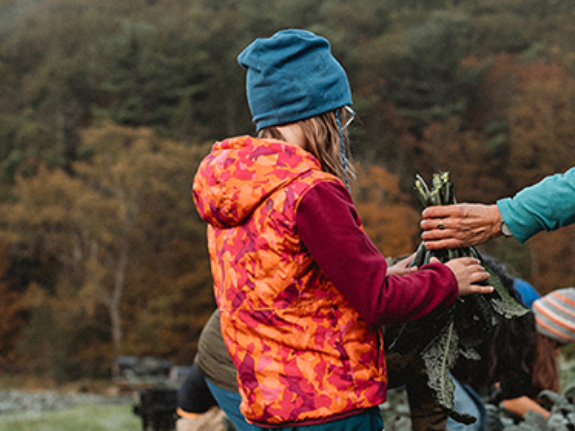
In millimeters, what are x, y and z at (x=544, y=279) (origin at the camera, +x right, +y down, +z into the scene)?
(9452, 2350, 32658)

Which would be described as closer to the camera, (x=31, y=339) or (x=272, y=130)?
(x=272, y=130)

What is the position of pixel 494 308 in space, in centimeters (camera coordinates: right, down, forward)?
(59, 27, 256)

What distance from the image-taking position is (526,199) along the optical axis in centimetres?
208

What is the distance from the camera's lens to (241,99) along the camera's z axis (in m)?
55.7

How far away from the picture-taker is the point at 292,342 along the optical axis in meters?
2.17

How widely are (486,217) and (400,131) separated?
152 ft

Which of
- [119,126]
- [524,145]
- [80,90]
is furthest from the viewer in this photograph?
[80,90]

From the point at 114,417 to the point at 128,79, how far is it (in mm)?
47872

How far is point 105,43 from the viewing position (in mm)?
61869

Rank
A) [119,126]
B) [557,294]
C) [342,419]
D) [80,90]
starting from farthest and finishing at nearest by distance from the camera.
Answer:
[80,90], [119,126], [557,294], [342,419]

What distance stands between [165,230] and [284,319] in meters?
43.0

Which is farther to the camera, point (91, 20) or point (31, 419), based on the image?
point (91, 20)

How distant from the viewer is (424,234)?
222cm

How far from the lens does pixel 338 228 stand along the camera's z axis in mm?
2085

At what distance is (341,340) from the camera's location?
2.16 meters

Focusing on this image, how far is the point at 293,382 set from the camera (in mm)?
2147

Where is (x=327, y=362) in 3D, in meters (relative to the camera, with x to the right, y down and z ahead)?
(0.10, 0.35, 2.15)

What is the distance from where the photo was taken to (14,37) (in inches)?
3270

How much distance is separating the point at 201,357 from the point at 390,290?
1.55 metres

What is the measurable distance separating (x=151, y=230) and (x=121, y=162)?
3928 mm

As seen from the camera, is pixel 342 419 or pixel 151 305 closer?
pixel 342 419

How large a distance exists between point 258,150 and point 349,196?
24 cm
